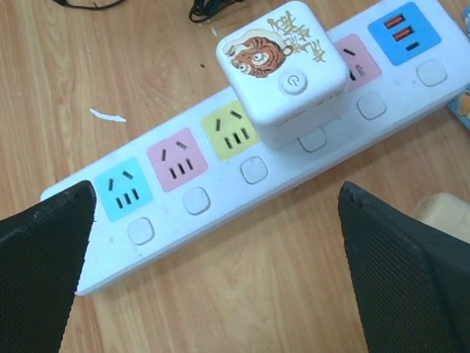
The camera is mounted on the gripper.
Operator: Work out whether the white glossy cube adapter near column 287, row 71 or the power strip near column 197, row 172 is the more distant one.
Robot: power strip
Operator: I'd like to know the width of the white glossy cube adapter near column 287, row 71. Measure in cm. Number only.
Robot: 6
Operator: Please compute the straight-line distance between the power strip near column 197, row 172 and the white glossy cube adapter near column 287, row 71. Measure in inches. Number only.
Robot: 4
